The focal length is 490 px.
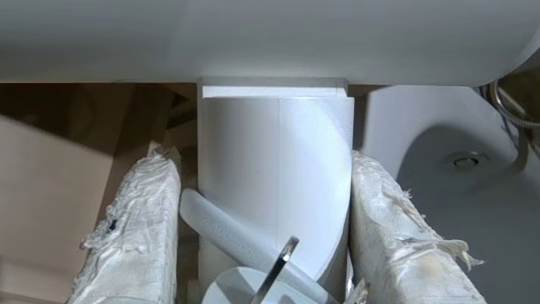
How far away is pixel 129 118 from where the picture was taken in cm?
75.8

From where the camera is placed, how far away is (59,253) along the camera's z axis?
64.4 centimetres

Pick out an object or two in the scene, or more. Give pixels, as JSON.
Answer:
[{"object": "white bathtub", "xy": [489, 223]}]

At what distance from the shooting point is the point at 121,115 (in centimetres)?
76.2

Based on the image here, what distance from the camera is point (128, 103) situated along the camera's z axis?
2.537 ft
